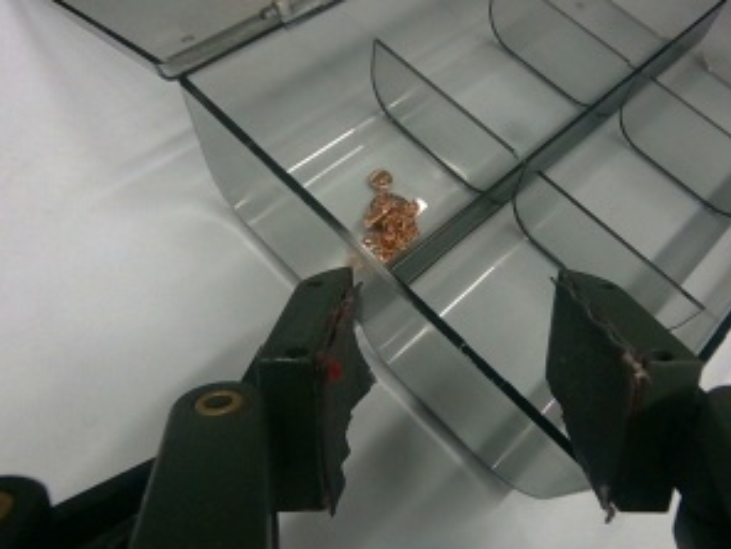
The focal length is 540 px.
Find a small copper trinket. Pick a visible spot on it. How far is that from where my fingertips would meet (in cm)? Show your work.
Where the fingertips would meet: pixel (453, 306), depth ≈ 11.2 cm
Small copper trinket: pixel (391, 213), depth ≈ 15.7 cm
Ahead = object depth - fingertip depth = 15.7 - 11.2 = 4.5 cm
Right of the fingertips ≈ -1.4 cm
Down from the fingertips ≈ -2.6 cm
Distance = √(ahead² + right² + down²) = √(4.5² + (-1.4)² + (-2.6)²) = 5.4 cm
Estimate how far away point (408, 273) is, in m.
0.138
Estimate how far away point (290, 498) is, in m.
0.071
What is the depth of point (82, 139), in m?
0.162
